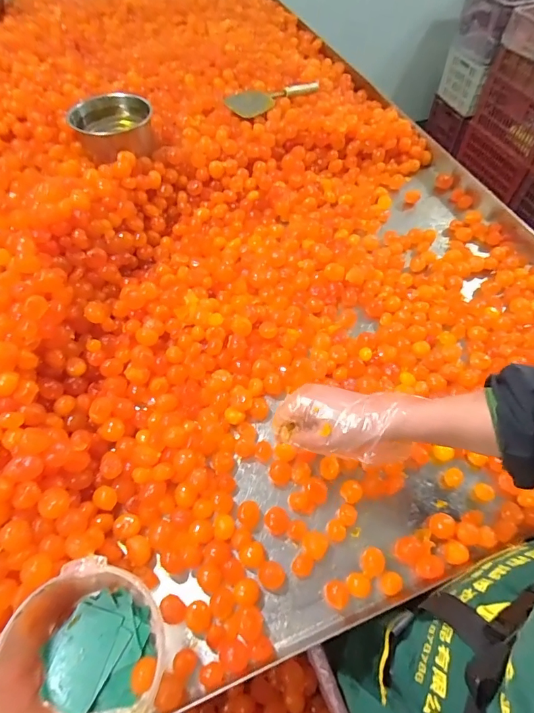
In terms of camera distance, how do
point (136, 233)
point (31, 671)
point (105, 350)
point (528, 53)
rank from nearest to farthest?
point (31, 671) → point (105, 350) → point (136, 233) → point (528, 53)

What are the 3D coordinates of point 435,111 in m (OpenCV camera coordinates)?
(0.927, -1.350, 2.236)

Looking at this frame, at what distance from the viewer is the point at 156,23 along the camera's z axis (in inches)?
44.55

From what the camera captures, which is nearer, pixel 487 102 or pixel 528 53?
pixel 528 53

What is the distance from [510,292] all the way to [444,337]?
6.74 inches

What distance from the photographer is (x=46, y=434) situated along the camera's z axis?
48.7 cm

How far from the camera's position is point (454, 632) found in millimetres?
345

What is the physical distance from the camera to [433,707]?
336 millimetres

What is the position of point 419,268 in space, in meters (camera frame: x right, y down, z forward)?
(0.281, -0.162, 0.747)

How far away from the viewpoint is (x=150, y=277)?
2.233 feet

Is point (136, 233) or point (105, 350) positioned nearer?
point (105, 350)

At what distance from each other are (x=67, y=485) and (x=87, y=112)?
2.178ft

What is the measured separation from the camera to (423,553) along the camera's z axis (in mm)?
484

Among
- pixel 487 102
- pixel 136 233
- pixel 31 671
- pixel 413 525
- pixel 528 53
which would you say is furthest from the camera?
pixel 487 102

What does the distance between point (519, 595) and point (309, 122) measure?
882mm

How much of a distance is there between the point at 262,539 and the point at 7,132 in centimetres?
85.0

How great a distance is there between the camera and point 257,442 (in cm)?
57.6

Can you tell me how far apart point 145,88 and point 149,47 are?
0.171 metres

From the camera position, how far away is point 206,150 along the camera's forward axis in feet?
2.686

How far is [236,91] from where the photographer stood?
0.937m

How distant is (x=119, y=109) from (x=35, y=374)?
0.549 m

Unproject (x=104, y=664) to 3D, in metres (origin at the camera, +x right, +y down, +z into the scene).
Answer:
(-0.171, 0.324, 0.428)

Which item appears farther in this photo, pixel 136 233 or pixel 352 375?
pixel 136 233
